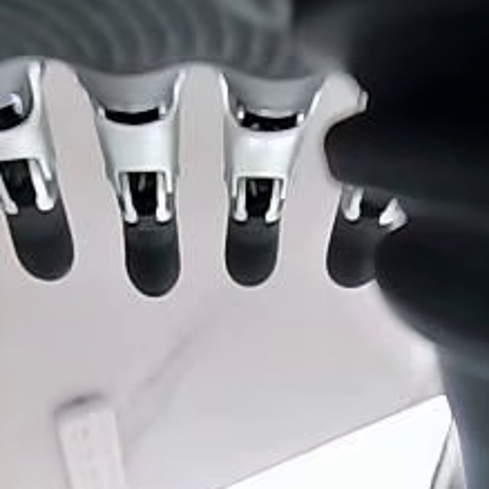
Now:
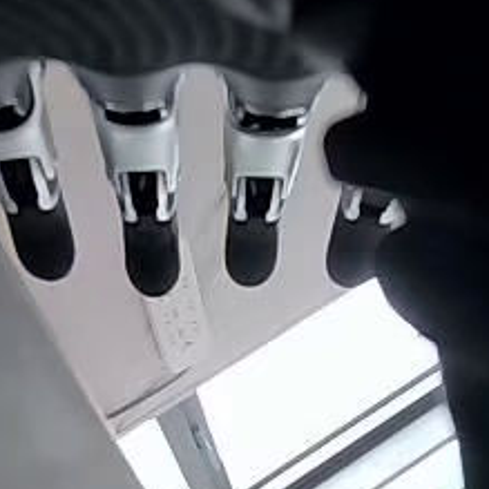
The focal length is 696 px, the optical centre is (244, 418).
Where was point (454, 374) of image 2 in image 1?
on the gripper
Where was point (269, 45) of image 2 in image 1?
on the gripper
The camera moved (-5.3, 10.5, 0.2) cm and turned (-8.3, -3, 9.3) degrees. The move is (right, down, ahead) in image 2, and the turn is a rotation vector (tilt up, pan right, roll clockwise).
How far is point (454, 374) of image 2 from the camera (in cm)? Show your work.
In image 1: it moves with the camera, so can't triangulate
Depth by eye ≈ 6.4 cm
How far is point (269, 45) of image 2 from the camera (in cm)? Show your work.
In image 1: it moves with the camera, so can't triangulate
Depth by eye ≈ 6.6 cm
